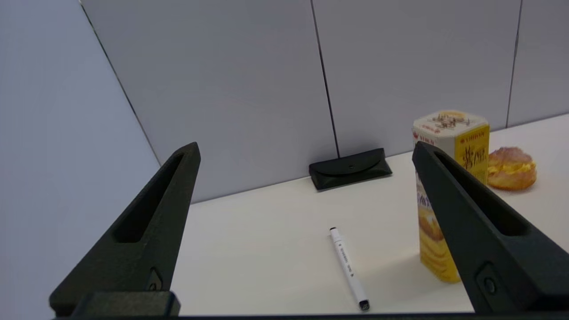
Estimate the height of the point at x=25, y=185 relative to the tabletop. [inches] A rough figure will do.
10
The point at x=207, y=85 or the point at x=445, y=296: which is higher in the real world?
point at x=207, y=85
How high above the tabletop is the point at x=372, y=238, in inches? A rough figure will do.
0
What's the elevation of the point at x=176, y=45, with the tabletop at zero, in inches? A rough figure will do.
14
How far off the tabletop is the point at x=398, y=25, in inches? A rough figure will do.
11
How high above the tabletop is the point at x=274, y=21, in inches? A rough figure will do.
14
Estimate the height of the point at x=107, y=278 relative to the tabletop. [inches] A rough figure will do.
12
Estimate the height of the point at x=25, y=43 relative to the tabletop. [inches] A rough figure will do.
16
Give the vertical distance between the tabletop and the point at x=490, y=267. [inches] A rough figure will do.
11
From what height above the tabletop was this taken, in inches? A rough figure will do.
14
